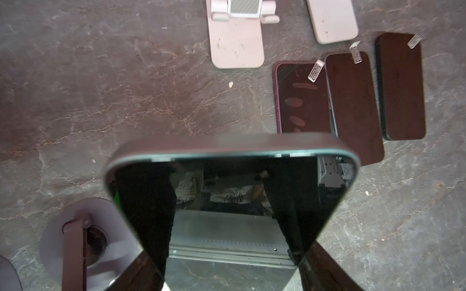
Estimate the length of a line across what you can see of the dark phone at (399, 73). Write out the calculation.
Physical size ≈ 14.9 cm
Edge pixels: (397, 33), (403, 139)
Size in the image = √((403 − 397)² + (139 − 33)²) = 106 px
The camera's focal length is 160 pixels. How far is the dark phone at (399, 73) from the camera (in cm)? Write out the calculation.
Distance = focal length × physical size ÷ size in the image = 160 × 14.9 ÷ 106 = 22.5 cm
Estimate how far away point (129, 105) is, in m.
0.182
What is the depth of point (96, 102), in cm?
17.6
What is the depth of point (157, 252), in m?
0.067
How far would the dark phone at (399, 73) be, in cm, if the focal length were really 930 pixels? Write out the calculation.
Distance = focal length × physical size ÷ size in the image = 930 × 14.9 ÷ 106 = 130.7 cm
